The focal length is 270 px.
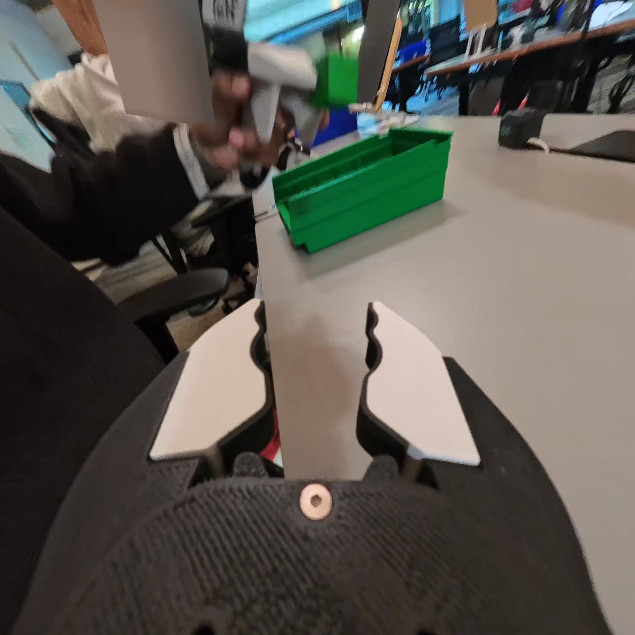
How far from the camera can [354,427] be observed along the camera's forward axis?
0.231 metres

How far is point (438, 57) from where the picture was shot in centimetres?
426.6

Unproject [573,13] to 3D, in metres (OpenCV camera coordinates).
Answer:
(1.331, -1.581, 1.385)

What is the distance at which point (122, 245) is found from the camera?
384 millimetres

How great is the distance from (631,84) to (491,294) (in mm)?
2015

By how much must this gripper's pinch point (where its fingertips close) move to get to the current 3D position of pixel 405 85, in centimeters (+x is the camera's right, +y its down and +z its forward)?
(118.2, -310.0, 342.7)

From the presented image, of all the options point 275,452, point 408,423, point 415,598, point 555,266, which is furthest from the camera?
point 555,266

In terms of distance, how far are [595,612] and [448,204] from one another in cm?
52.4

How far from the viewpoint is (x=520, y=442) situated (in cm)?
6.6

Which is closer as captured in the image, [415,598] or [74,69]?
[415,598]

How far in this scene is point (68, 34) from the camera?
153.01 inches

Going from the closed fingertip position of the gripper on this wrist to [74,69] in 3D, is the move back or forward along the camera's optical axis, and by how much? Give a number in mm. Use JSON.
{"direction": "forward", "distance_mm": 640}

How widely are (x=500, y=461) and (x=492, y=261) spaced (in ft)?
1.100

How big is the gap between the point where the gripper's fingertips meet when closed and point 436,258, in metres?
0.284

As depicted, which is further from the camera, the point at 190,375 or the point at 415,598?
the point at 190,375

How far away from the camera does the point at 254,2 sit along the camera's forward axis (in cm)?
444.9

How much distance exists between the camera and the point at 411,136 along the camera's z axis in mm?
511

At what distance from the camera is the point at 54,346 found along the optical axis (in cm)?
21.8

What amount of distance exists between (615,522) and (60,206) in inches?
22.20

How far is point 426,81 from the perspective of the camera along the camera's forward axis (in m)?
4.005

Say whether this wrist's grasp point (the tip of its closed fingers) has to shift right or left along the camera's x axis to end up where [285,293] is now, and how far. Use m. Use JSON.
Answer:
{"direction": "left", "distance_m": 0.050}

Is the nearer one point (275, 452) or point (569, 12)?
point (275, 452)

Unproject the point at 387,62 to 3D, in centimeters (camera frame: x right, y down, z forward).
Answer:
(23.4, -85.7, 89.4)

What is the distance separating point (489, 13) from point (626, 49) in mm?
1037

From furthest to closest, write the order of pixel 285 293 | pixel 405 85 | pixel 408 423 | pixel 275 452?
1. pixel 405 85
2. pixel 285 293
3. pixel 275 452
4. pixel 408 423

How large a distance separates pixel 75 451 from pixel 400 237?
45.6 centimetres

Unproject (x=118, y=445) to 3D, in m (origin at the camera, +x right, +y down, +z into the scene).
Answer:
(-0.047, 0.030, 0.063)
